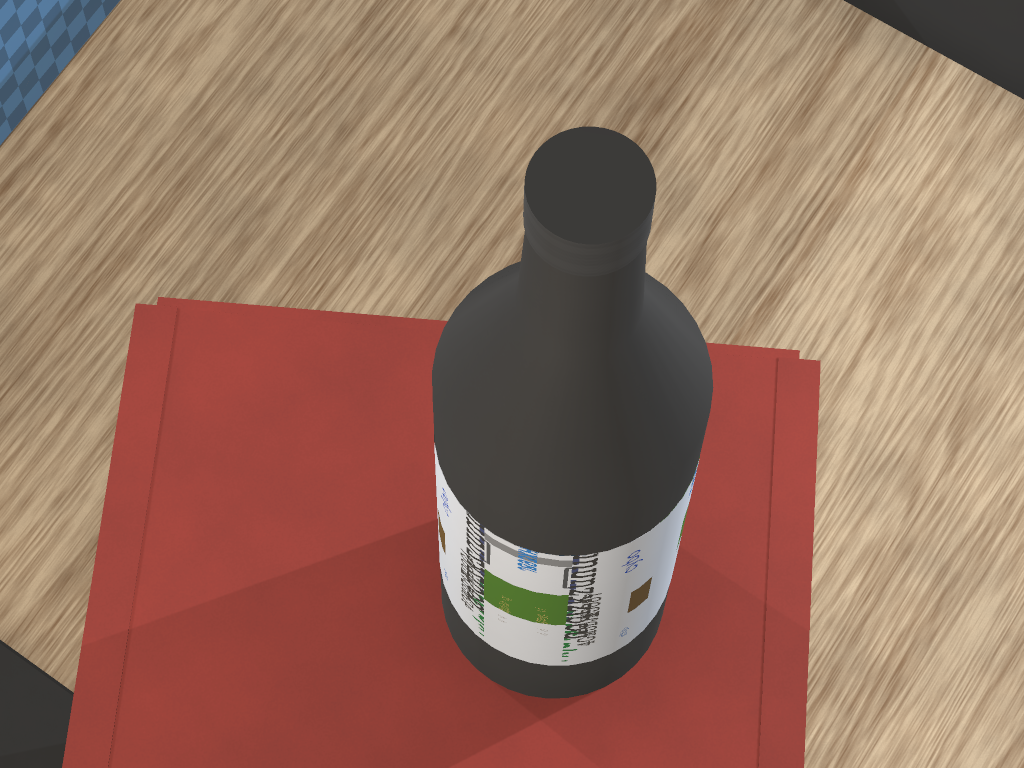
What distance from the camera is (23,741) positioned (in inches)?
53.84

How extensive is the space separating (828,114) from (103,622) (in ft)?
2.701

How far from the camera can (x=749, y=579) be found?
838mm

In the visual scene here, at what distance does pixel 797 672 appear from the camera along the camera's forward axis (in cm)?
82.6

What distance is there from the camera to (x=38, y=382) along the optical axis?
1.463 meters

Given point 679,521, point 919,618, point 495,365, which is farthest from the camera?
point 919,618

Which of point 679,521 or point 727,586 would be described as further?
point 727,586

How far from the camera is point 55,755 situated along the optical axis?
1.365 m

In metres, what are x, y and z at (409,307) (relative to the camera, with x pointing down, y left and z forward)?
(-0.046, 0.062, 1.485)

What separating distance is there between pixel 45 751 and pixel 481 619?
0.660m

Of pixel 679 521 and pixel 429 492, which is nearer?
pixel 679 521

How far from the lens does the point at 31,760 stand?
1.363 metres

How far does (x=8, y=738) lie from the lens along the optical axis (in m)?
1.368

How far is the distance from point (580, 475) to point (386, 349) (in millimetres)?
240

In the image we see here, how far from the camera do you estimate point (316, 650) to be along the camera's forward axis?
82.7 centimetres

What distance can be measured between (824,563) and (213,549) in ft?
2.140

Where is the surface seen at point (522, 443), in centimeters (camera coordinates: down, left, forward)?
(1.5, -0.3, 63.6)

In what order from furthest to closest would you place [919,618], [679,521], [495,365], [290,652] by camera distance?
1. [919,618]
2. [290,652]
3. [679,521]
4. [495,365]

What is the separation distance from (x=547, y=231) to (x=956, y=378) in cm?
95.3

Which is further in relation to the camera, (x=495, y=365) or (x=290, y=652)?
(x=290, y=652)

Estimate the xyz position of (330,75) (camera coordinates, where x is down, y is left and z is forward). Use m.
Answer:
(-0.194, 0.114, 1.545)

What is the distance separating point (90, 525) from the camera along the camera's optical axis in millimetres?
1429

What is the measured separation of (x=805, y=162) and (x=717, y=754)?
765mm
